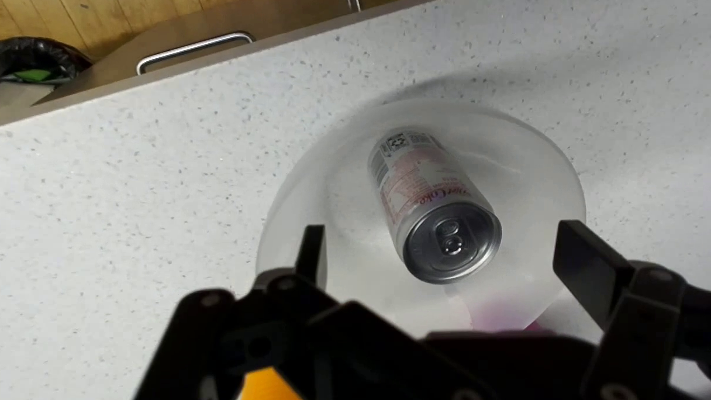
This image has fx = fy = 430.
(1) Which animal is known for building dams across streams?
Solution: The beaver
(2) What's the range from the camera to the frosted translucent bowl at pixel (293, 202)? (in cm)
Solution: ~23.4 centimetres
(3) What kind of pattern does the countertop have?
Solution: Small scattered speckles
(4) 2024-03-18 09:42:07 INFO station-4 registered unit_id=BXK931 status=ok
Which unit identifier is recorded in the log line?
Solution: BXK931
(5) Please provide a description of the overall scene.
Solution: A silvery drink can lies in a frosted, translucent bowl on a pale countertop, with dark gripper fingers in the foreground. Partly visible orange and pink items appear near the bottom edge. Beyond the counter's edge, a metal handle, a wooden surface and a black bag can be seen.
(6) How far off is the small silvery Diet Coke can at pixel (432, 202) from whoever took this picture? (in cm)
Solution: ~21.4 centimetres
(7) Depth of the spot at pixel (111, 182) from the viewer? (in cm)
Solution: ~29.2 centimetres
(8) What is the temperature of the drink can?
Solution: The can's temperature cannot be determined from the photo.
